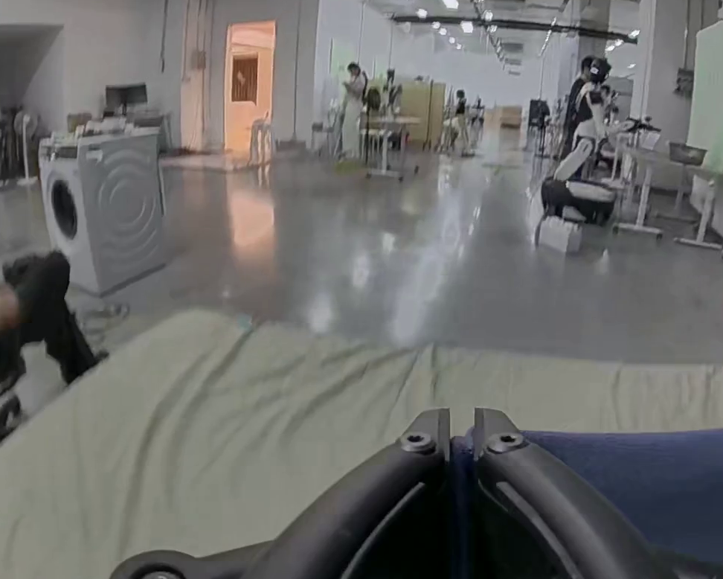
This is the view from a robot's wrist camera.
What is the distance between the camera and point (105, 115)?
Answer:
Looking through the camera, point (105, 115) is about 571.8cm away.
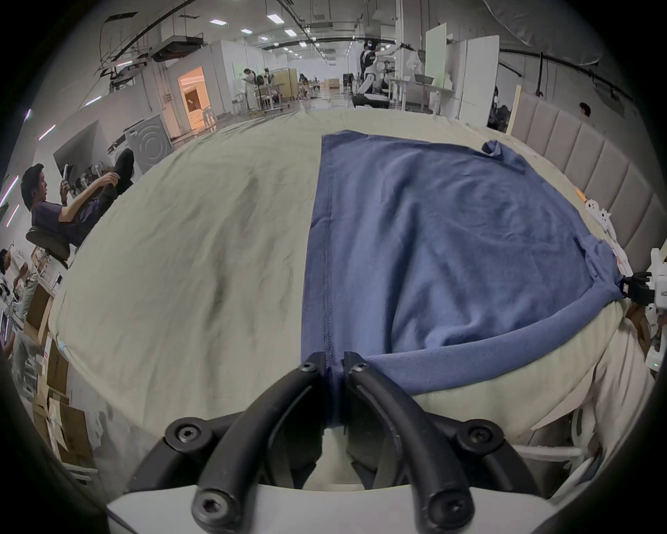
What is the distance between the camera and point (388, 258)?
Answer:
Looking through the camera, point (388, 258) is about 16.6cm away.
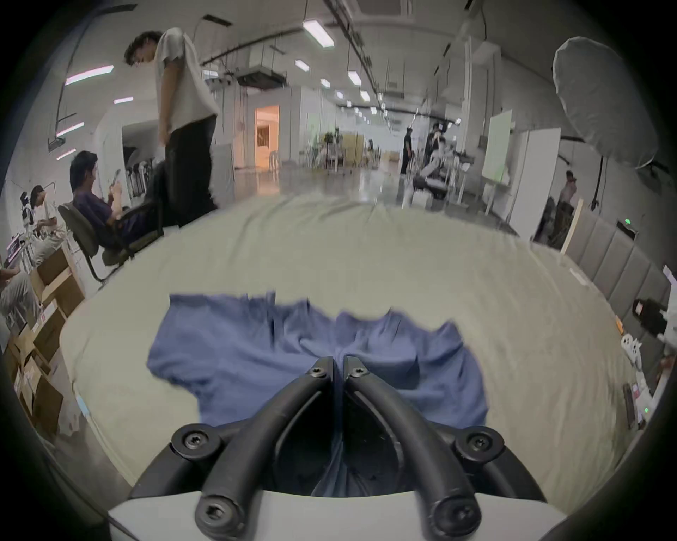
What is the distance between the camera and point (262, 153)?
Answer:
Looking through the camera, point (262, 153) is about 592.3cm away.
